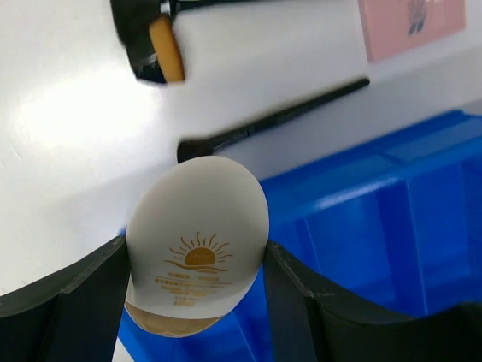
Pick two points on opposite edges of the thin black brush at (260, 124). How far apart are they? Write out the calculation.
Physical span ~ 16.1 cm
Edges: (176, 153), (356, 91)
Span in the image = sqrt((356 - 176)**2 + (153 - 91)**2) = 190 px
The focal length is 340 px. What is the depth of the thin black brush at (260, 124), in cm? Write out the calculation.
Distance from the camera = focal length * physical span / span in the image = 340 * 16.1 / 190 = 28.8 cm
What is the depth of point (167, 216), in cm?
12.6
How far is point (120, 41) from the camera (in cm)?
26.4
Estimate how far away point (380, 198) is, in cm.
31.4
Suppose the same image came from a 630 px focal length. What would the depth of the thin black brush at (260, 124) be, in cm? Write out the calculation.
Distance from the camera = focal length * physical span / span in the image = 630 * 16.1 / 190 = 53.4 cm
